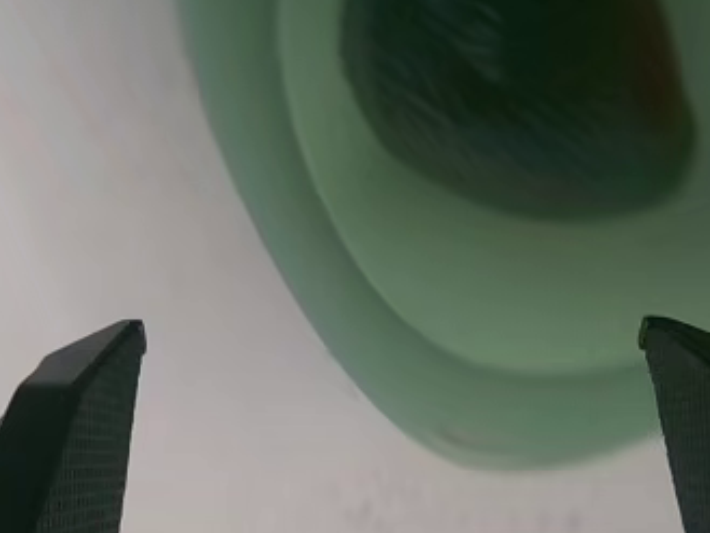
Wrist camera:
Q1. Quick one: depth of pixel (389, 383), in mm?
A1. 227

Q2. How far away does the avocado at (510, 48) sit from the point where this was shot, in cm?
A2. 20.0

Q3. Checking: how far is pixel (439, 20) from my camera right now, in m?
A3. 0.195

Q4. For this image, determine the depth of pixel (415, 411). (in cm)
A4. 23.1

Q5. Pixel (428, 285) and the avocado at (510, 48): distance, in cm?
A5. 6.1

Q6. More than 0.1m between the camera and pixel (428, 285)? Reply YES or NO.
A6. YES

